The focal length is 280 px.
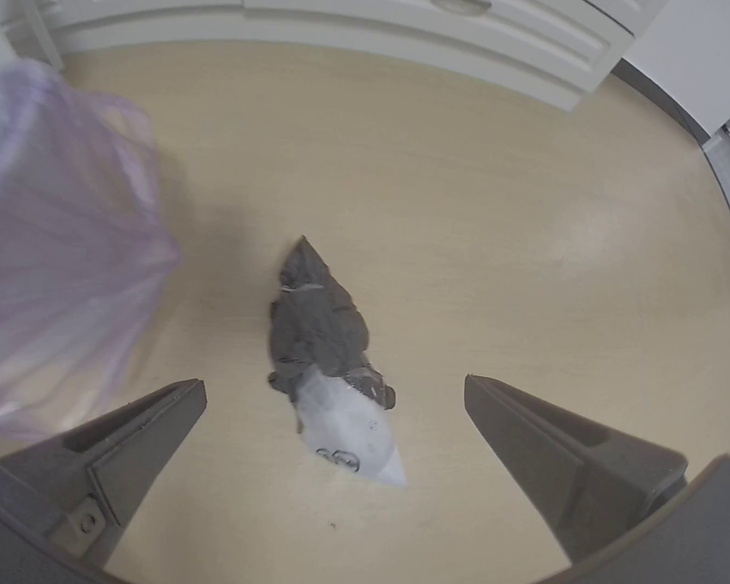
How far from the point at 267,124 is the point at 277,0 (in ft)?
0.875

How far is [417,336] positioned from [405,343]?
0.057 feet

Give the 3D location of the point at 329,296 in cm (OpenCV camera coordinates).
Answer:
(-2.9, 0.4, 23.4)

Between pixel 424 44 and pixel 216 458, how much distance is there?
2.417ft

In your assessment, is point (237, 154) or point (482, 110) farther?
point (482, 110)

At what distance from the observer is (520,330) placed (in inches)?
14.28

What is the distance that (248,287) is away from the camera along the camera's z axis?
304mm

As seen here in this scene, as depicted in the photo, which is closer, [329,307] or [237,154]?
[329,307]

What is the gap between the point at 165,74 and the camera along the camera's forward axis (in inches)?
13.79

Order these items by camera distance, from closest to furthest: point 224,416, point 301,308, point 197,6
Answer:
1. point 301,308
2. point 224,416
3. point 197,6

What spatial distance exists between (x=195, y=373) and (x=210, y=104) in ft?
1.335

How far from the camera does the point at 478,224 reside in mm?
390

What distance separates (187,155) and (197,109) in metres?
0.100

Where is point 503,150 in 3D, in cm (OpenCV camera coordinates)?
(25.9, -24.4, 45.0)

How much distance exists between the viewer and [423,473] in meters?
0.295

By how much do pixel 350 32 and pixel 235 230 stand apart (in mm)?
457

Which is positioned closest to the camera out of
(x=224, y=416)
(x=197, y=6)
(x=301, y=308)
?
(x=301, y=308)

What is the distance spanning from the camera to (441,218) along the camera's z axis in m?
0.379

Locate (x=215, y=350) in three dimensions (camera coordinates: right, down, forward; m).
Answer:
(-0.159, 0.067, 0.280)

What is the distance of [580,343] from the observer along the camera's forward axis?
382 millimetres

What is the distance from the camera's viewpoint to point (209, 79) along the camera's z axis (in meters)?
0.365

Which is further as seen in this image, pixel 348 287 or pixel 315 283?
pixel 348 287

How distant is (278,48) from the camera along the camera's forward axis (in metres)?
0.417
